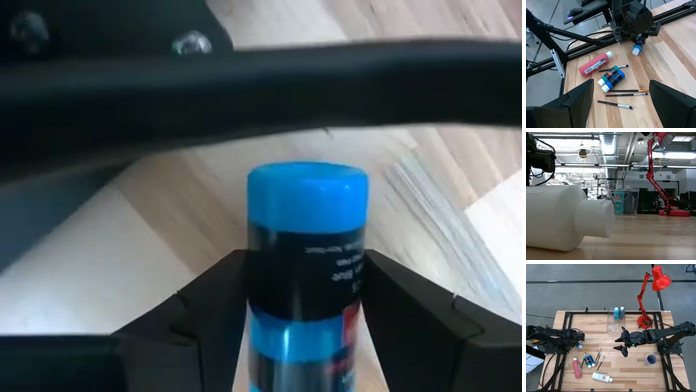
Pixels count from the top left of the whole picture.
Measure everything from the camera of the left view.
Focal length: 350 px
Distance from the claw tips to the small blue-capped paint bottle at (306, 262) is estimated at 0.023 m.
